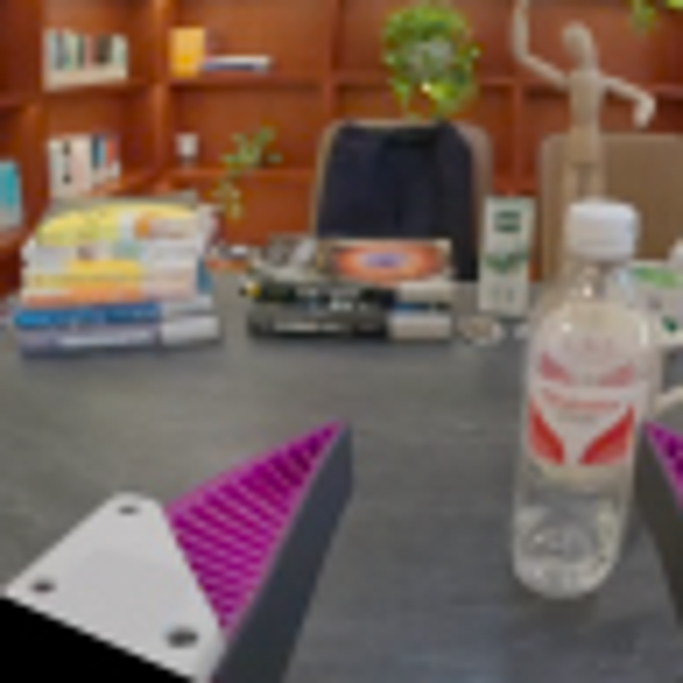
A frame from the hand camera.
Input: Say the depth of the spot at pixel (616, 559).
(A) 4.1 ft
(B) 1.1 ft
(C) 2.1 ft
(D) 7.9 ft
Output: (B)
Input: Say the depth of the grey counter at (404, 566).
(A) 1.2 ft
(B) 0.8 ft
Output: (A)
Input: Say the depth of the spot at pixel (503, 102).
(A) 2.8 ft
(B) 7.9 ft
(C) 4.7 ft
Output: (B)
Input: Say the depth of the spot at pixel (292, 59).
(A) 14.2 ft
(B) 8.4 ft
Output: (B)
Input: Say the depth of the spot at pixel (327, 137).
(A) 2.5 ft
(B) 4.2 ft
Output: (B)
Input: Say the depth of the spot at pixel (221, 88).
(A) 18.7 ft
(B) 8.9 ft
Output: (B)
Input: Estimate the distance between the camera and the spot at pixel (172, 257).
(A) 0.3 ft
(B) 0.6 ft
(C) 2.2 ft
(D) 1.1 ft
Output: (C)
Input: Tell me the distance from the viewpoint to the spot at pixel (200, 172).
(A) 2.6 ft
(B) 3.9 ft
(C) 6.0 ft
(D) 9.2 ft
Output: (D)
